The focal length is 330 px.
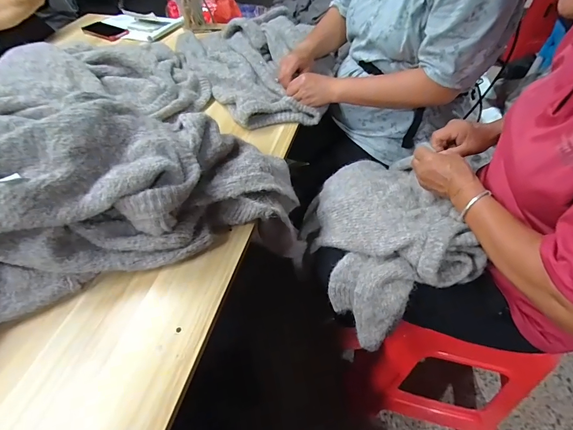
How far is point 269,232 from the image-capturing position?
611mm

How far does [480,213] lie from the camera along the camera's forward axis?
0.484m

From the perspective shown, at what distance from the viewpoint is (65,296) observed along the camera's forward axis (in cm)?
47.9

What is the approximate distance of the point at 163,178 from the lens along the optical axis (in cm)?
48.6

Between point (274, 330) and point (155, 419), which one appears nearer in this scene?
point (155, 419)

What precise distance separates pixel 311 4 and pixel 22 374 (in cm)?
220.4

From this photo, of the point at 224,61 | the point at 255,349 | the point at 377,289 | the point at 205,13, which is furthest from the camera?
the point at 205,13

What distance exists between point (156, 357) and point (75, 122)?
0.332 metres

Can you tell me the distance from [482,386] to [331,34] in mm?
1100

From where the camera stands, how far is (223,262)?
20.54 inches

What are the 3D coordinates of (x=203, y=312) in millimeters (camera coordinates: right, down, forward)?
(-113, 133, 459)

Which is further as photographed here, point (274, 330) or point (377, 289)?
point (274, 330)

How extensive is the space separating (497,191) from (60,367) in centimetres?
66.5

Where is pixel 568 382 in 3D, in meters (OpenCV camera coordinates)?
(0.850, 0.503, 1.009)

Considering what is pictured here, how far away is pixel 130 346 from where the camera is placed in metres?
0.429

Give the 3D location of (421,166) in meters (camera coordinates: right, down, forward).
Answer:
(0.227, -0.081, 0.561)

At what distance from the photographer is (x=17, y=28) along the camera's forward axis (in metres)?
1.110

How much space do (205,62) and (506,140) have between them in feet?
2.378

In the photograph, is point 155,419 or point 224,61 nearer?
point 155,419

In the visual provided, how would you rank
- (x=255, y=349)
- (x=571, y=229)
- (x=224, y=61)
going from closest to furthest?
(x=571, y=229) < (x=224, y=61) < (x=255, y=349)

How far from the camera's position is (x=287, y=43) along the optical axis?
904 millimetres

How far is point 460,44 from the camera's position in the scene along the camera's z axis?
60.6 centimetres

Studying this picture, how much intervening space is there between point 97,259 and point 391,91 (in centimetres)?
63.7
